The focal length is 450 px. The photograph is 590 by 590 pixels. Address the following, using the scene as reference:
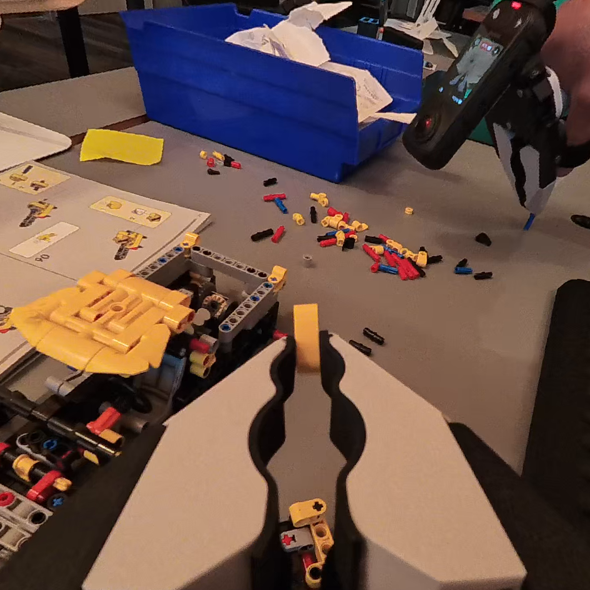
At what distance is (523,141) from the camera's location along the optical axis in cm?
42.0

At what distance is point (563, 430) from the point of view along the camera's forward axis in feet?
0.77

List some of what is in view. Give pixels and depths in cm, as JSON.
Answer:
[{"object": "grey table", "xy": [445, 344], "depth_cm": 31.6}, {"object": "blue bin", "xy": [260, 89], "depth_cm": 50.7}]

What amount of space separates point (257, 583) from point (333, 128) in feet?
1.55

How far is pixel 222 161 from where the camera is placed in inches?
20.87

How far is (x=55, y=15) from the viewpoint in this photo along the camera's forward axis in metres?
4.20

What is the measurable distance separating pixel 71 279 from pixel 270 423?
10.85 inches

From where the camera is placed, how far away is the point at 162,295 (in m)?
0.22

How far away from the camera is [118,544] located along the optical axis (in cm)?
6.5

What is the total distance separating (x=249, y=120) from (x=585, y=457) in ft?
1.51

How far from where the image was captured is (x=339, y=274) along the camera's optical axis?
37.4cm

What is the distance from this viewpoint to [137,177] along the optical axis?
47.6 cm

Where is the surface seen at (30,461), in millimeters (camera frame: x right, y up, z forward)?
(-111, -71, 183)

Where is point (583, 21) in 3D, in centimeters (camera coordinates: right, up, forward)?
(20.3, 18.5, 34.8)
